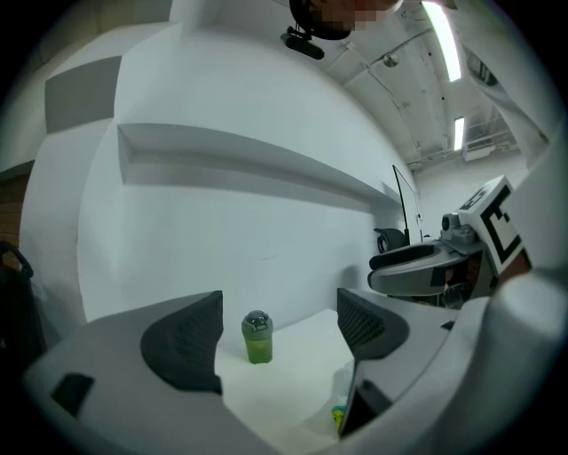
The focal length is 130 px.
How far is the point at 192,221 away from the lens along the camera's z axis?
0.434 metres

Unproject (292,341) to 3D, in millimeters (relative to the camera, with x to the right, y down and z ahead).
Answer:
(32, 421, 395)

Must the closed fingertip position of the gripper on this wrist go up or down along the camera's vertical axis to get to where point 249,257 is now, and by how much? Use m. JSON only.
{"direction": "down", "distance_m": 0.074}

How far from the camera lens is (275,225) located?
59.8 centimetres

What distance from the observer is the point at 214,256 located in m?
0.457

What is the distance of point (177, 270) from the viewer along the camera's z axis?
38.5 cm

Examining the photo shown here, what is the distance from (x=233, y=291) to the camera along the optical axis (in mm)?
468

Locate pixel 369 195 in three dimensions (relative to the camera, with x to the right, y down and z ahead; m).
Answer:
(0.731, -0.251, 1.011)

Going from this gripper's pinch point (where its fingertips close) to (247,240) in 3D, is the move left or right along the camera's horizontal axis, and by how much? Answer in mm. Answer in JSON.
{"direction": "left", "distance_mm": 154}

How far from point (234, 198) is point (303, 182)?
39.1cm

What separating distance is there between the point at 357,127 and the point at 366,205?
73.0cm

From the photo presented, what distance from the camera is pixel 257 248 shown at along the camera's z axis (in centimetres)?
54.5

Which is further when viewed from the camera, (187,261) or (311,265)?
(311,265)

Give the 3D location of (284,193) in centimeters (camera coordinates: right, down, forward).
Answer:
(0.4, -15.8, 64.6)

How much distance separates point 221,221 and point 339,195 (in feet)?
2.460

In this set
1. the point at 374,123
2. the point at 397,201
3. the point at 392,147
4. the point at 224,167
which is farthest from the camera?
the point at 392,147

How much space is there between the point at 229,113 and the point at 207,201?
1.125ft

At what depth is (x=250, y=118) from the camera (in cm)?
42.8

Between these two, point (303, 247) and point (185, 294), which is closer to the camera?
point (185, 294)

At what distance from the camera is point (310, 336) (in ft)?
1.384

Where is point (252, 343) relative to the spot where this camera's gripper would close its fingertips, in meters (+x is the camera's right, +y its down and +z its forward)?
(-0.086, 0.243, 0.158)

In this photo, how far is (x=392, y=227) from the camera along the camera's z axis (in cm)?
134.8

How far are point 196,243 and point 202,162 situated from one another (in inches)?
12.87

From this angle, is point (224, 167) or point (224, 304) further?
point (224, 167)

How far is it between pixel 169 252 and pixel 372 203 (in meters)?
1.476

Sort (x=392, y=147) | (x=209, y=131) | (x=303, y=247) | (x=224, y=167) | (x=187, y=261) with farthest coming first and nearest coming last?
(x=392, y=147) > (x=303, y=247) > (x=224, y=167) > (x=187, y=261) > (x=209, y=131)

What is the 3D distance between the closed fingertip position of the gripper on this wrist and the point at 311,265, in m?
0.589
